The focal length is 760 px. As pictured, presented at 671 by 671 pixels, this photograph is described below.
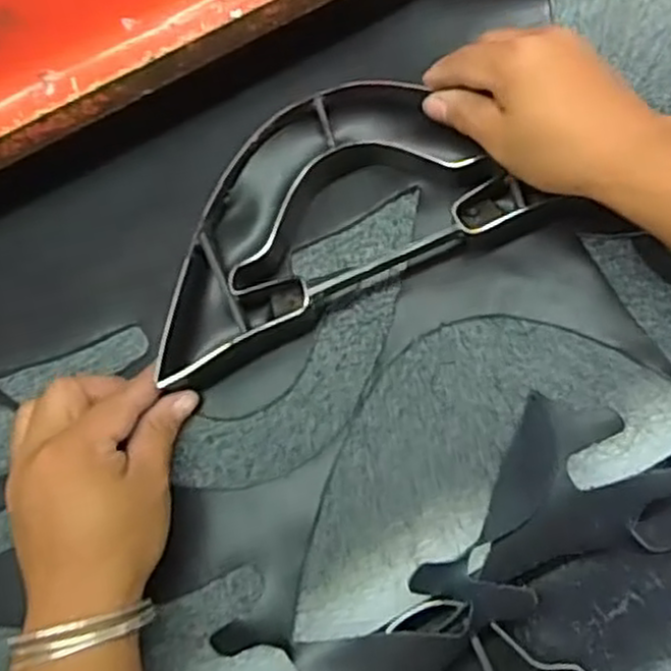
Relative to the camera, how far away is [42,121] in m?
0.43

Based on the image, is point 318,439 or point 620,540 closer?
point 620,540

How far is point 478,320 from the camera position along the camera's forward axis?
1.406 ft

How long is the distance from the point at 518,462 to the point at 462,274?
110mm

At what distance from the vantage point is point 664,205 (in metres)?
0.33

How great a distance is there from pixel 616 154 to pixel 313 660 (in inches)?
11.47

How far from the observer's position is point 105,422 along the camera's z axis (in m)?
0.40

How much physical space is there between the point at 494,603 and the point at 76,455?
217mm

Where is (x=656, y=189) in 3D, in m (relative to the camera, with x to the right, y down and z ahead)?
(0.149, -0.068, 0.330)

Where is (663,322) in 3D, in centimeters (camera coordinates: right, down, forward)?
(18.3, -0.7, 40.1)

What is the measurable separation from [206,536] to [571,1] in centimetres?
38.4

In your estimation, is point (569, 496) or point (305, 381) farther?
point (305, 381)

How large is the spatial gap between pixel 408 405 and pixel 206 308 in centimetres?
12.5

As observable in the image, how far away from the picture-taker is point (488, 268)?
43.0 cm

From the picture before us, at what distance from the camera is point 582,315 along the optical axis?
414 mm

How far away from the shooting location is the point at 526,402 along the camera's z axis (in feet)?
1.34

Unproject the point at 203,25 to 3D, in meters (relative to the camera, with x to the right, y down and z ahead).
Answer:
(-0.069, -0.168, 0.416)

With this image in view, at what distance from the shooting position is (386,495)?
417 millimetres

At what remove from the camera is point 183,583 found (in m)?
0.43

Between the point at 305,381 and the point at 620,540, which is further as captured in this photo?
the point at 305,381

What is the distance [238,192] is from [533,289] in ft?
0.59
